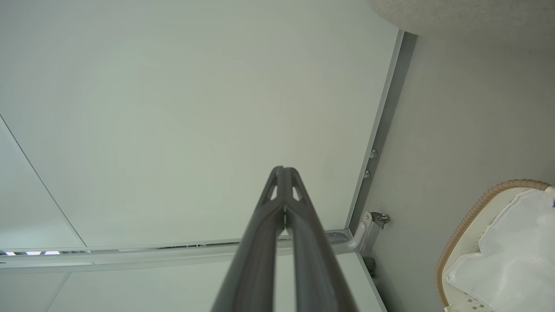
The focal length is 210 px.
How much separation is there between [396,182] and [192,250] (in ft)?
2.801

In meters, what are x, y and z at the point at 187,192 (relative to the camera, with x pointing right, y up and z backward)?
(-0.327, -0.140, -0.773)

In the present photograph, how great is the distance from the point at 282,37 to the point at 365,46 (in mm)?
232

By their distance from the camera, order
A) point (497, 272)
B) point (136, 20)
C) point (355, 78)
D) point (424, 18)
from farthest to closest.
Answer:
point (355, 78) > point (136, 20) > point (497, 272) > point (424, 18)

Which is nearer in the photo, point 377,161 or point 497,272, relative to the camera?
point 497,272

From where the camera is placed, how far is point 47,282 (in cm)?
74.6

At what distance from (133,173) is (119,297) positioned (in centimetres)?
46.4

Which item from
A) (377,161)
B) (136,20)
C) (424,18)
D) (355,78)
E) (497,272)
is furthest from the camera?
(377,161)

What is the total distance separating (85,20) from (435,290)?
1153mm

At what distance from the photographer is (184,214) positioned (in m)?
0.826

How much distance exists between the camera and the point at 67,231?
2.563ft

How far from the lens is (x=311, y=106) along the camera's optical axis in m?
0.664

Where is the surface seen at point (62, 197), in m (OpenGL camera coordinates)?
(-0.745, -0.152, -0.706)

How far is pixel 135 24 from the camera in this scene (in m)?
0.499

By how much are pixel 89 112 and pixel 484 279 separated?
97.9cm

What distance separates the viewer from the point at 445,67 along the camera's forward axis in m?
0.539

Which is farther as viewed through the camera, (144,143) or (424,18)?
(144,143)

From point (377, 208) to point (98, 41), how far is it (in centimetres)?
104.6

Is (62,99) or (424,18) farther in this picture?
(62,99)

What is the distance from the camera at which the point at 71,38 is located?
1.619 ft

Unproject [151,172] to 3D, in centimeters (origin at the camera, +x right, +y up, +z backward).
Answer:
(-42.5, -6.2, -71.0)

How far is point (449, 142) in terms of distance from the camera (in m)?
0.541

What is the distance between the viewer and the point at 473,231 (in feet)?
1.118
